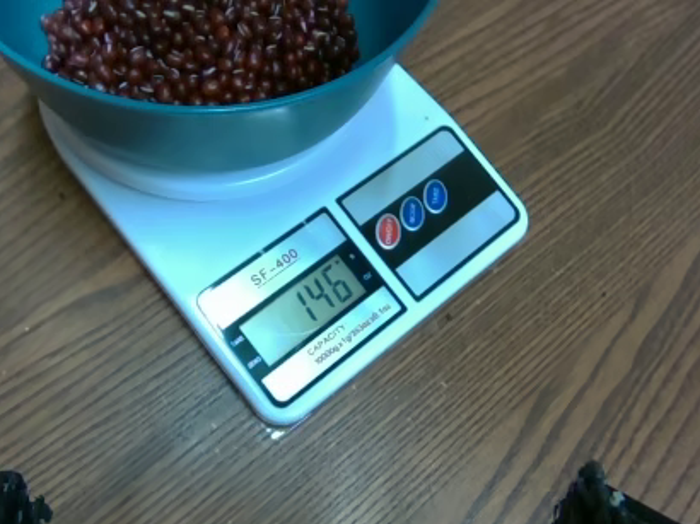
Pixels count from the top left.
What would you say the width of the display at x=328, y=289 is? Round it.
~2 cm
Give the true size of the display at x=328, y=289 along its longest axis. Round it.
~5 cm
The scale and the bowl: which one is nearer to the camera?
the bowl
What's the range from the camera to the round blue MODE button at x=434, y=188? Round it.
~25 cm
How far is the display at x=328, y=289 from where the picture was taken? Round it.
~23 cm
